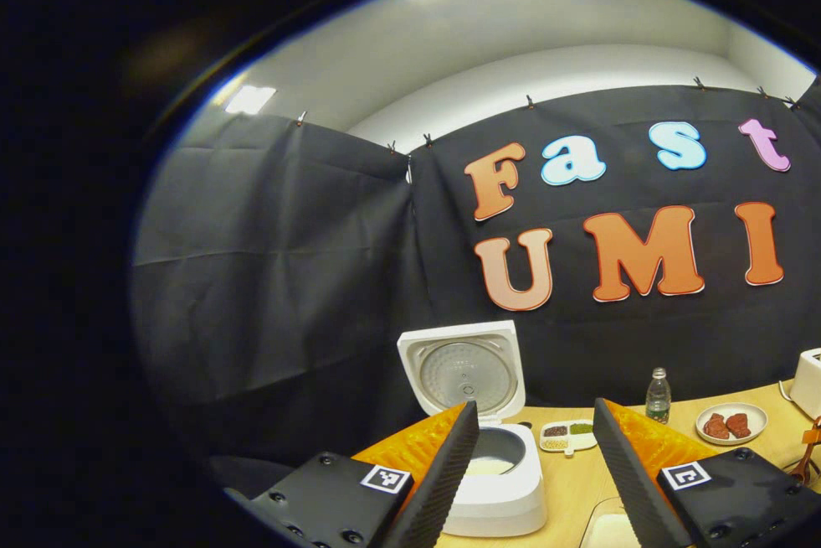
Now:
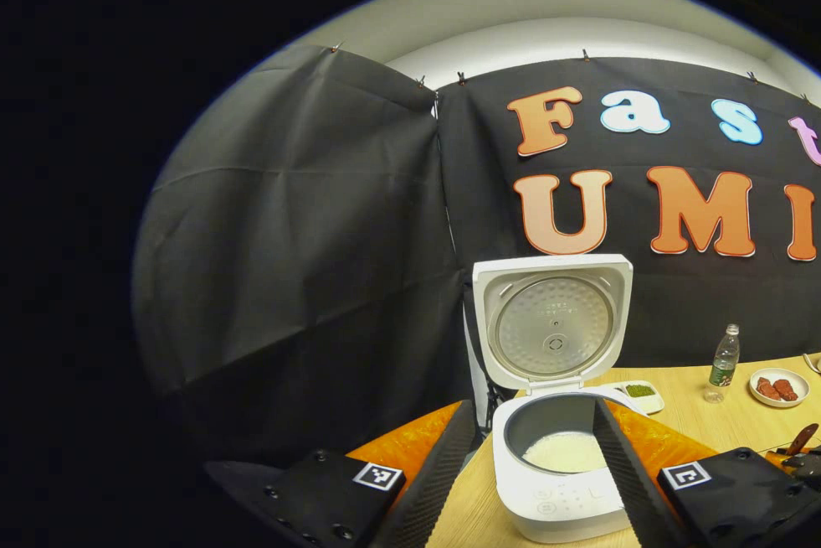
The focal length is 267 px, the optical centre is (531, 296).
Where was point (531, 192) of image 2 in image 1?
[488, 255]
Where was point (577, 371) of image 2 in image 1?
[492, 411]
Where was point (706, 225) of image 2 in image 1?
[647, 268]
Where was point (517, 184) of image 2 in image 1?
[477, 248]
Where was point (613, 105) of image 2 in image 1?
[553, 157]
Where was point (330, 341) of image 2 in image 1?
[327, 382]
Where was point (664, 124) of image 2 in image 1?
[600, 168]
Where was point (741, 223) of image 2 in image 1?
[685, 259]
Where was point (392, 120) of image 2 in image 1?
[368, 193]
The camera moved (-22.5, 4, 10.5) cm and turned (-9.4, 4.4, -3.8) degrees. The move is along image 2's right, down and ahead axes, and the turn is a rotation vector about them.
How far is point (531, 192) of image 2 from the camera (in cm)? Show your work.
In image 1: (488, 255)
Lens distortion: too large to triangulate
Estimated depth ≈ 84.9 cm
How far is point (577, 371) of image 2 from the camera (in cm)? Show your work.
In image 1: (492, 411)
Lens distortion: too large to triangulate
Estimated depth ≈ 45.6 cm
